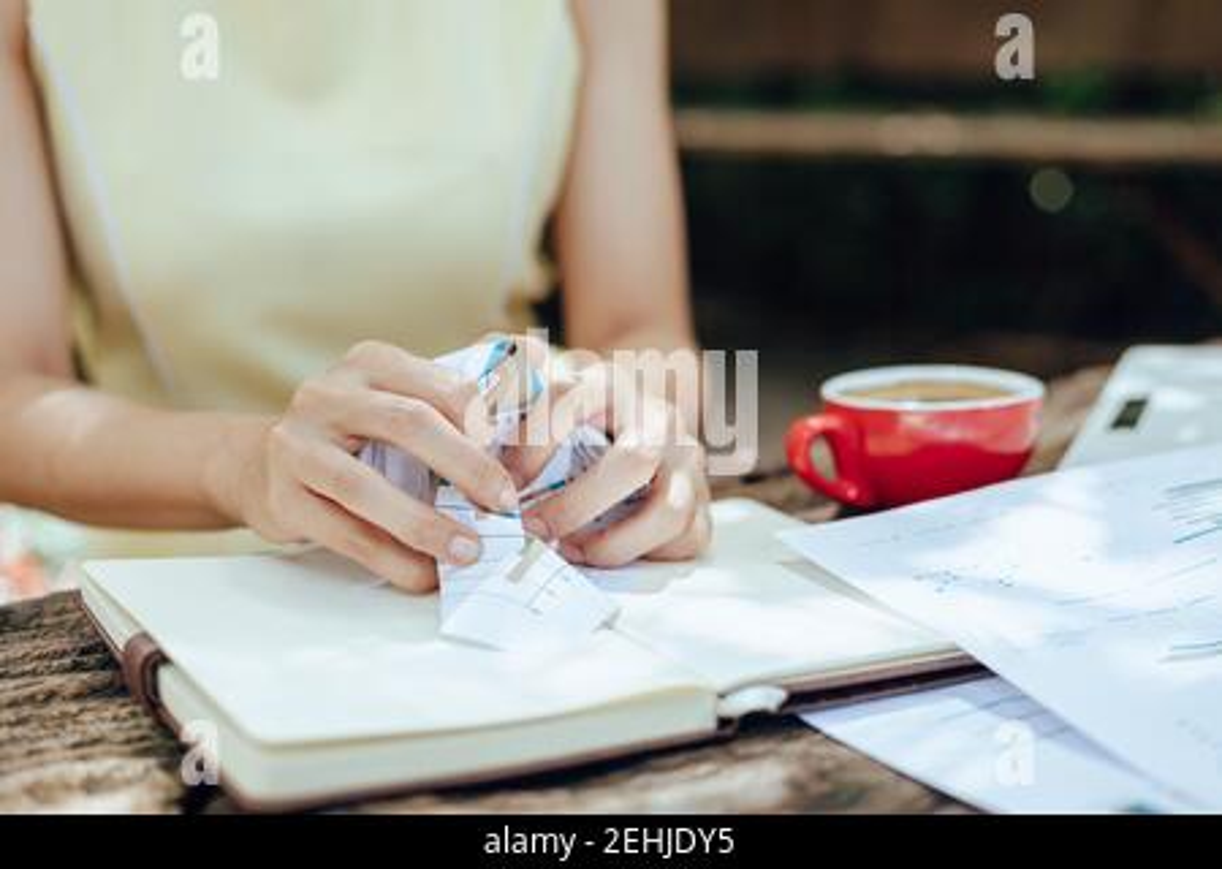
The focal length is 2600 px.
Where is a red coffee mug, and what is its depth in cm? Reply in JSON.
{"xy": [919, 433], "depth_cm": 107.3}
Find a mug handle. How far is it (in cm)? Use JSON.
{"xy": [840, 454], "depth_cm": 110.4}
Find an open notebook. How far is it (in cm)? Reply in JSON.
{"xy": [490, 712], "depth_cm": 81.4}
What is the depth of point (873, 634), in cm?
89.5
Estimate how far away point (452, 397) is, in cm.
93.6
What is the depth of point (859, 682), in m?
0.873
